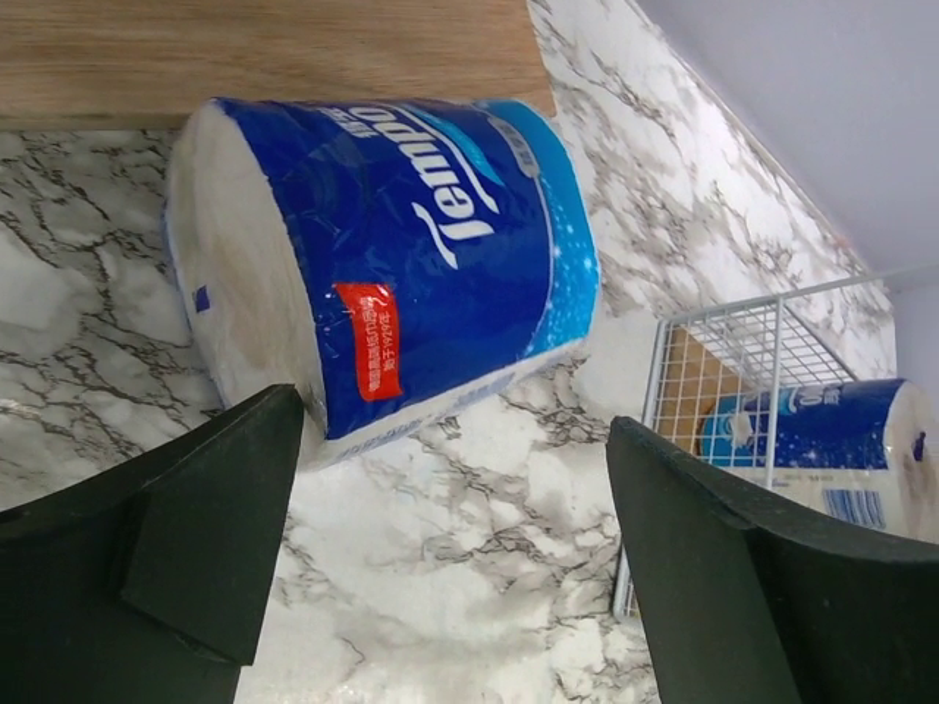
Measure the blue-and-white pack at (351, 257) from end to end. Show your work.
Physical size ≈ 13.4 cm
Edge pixels: (186, 305), (578, 193)
Size in the image = √((578 − 186)² + (305 − 193)²) = 408 px
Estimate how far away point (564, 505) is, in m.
0.317
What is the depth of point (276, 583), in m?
0.214
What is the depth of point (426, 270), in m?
0.147
